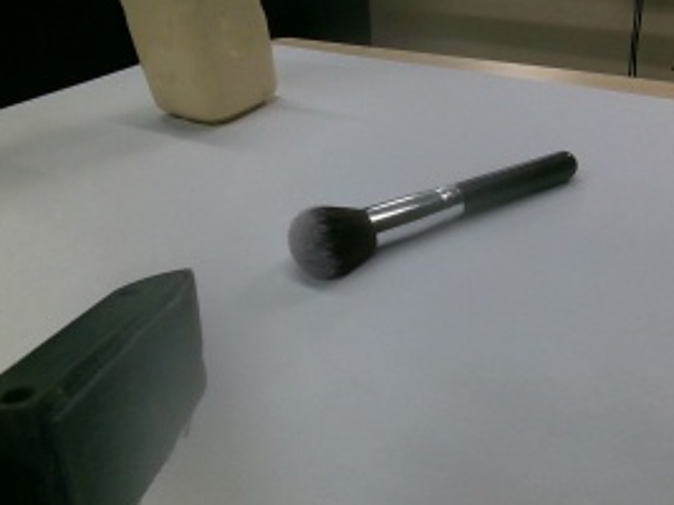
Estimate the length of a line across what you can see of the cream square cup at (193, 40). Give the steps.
Physical span ≈ 9.7 cm
Opposite edges: (137, 52), (265, 25)
Span in pixels = sqrt((265 - 137)^2 + (52 - 25)^2) = 131 px
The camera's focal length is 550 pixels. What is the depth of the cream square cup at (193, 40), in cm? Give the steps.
Depth = focal length * physical span / span in pixels = 550 * 9.7 / 131 = 40.7 cm
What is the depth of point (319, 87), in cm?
48.3
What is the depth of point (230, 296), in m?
0.250
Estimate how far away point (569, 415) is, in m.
0.184
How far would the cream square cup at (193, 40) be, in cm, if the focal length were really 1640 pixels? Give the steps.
Depth = focal length * physical span / span in pixels = 1640 * 9.7 / 131 = 121.4 cm
